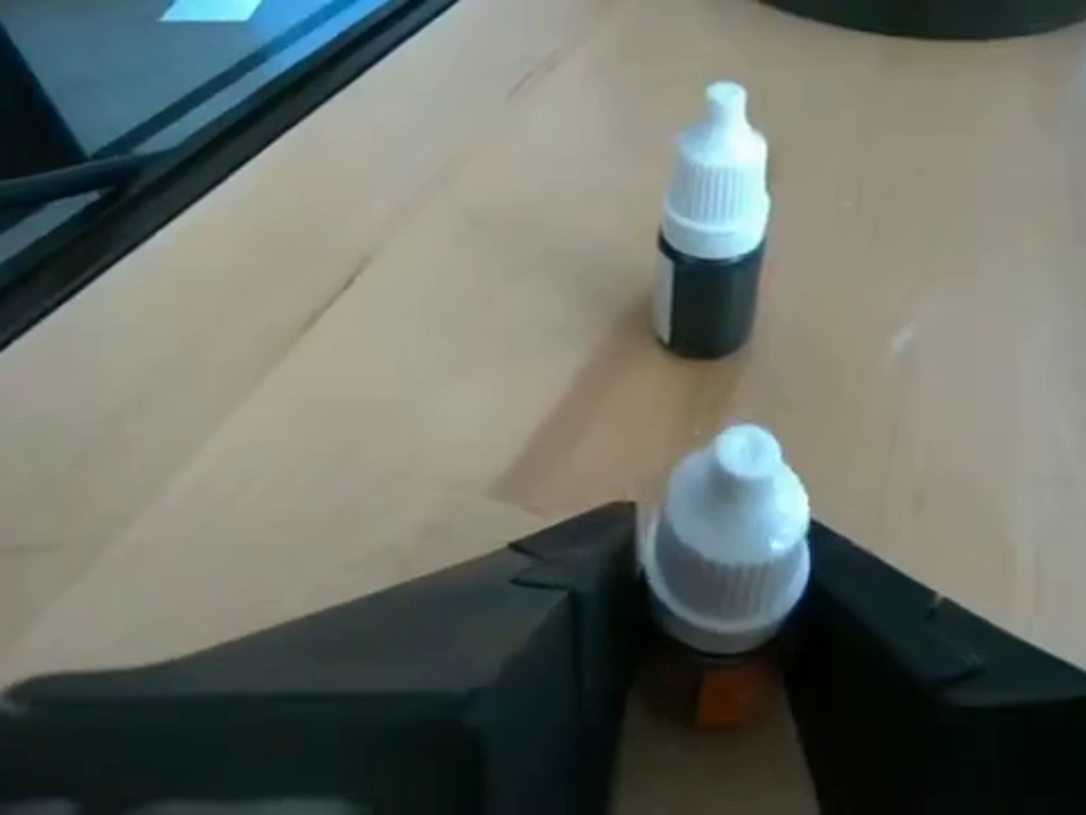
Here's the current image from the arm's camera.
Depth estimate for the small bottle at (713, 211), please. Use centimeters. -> Roughly 12.0 cm.
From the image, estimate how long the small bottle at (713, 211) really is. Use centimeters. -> That's around 4.6 cm.
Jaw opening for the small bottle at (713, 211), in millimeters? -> It measures about 17 mm.
